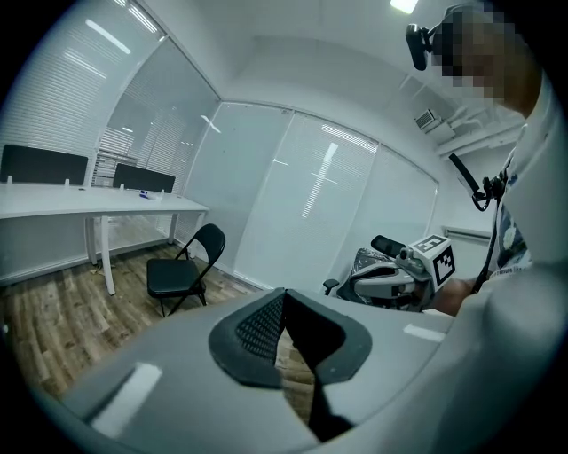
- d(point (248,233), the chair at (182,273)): 91.4 cm
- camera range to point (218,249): 81.2 cm
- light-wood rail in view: false
